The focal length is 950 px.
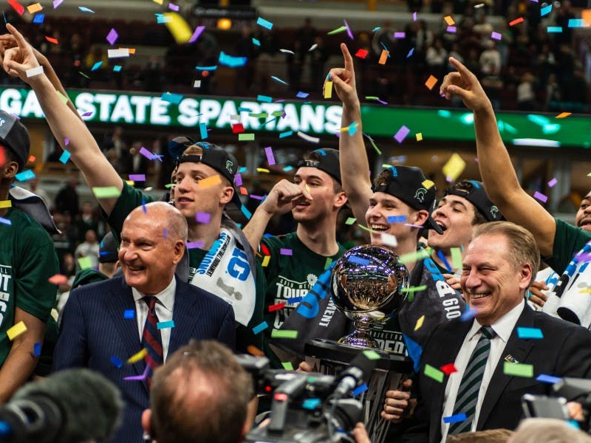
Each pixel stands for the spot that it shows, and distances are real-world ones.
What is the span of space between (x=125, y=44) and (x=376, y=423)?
43.4 feet

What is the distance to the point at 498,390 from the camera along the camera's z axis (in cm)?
288

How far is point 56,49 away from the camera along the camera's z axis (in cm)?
1432

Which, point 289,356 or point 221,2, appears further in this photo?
point 221,2

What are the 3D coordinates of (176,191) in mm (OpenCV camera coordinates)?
(-481, -121, 3875)

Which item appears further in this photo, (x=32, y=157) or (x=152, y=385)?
(x=32, y=157)

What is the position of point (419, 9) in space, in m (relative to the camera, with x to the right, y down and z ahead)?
(2.08, -3.57, 15.94)

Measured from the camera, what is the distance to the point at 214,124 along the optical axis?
13.5 meters

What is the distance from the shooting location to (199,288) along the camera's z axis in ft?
11.0

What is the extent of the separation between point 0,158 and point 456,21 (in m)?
12.6

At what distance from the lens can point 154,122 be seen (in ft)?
44.7

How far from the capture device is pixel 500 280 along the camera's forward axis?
2.98m

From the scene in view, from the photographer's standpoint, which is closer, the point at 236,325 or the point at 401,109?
the point at 236,325

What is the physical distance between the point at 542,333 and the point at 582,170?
12.1 metres

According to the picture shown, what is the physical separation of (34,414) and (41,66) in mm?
2196

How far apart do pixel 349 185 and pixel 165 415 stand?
7.97 feet

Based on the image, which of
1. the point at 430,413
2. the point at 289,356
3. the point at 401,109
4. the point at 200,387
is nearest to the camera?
the point at 200,387

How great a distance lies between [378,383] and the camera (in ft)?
9.79

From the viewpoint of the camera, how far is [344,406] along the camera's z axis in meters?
2.06

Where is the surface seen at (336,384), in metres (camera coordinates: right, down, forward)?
(0.09, 0.36, 2.10)

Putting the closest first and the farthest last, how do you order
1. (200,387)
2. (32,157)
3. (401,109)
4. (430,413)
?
(200,387), (430,413), (32,157), (401,109)

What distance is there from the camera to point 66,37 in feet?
48.5

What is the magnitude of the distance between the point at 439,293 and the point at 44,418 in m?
2.22
